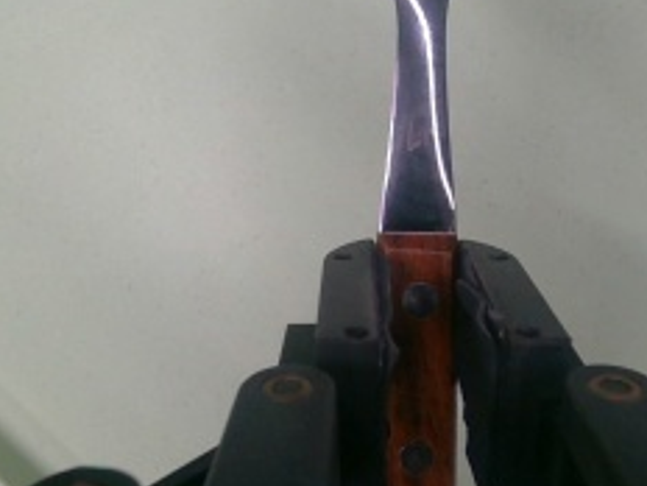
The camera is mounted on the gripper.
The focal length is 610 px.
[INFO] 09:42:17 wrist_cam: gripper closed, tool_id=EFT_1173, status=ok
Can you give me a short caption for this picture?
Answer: A black gripper holds a shiny metal utensil by its brown handle above a pale surface.
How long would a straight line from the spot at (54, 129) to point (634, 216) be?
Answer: About 0.175 meters.
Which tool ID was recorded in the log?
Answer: The log recorded the tool ID EFT_1173.
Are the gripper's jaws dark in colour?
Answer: Yes, the gripper's jaws are black or dark grey.
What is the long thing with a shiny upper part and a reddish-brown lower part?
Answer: A metal utensil with a handle
